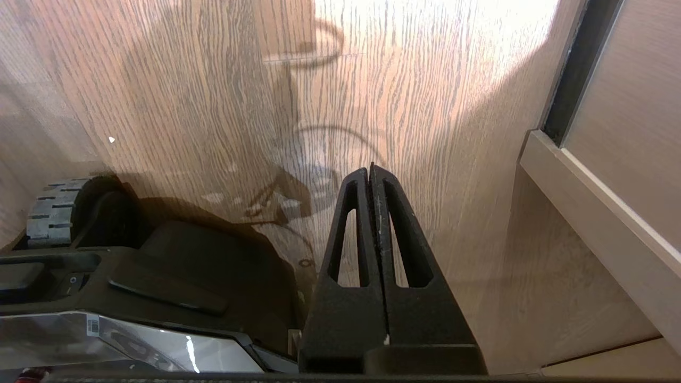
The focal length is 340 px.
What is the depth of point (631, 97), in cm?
33.6
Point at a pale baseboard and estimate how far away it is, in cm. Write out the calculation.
Pixel: (596, 213)
Endpoints: (593, 253), (638, 215)
Apparent size = sqrt((638 - 593)^2 + (253 - 215)^2) = 59 px
Physical size ≈ 6.2 cm
Depth = focal length * physical size / apparent size = 340 * 6.2 / 59 = 35.7 cm
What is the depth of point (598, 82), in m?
0.38
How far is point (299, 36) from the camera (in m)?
0.39
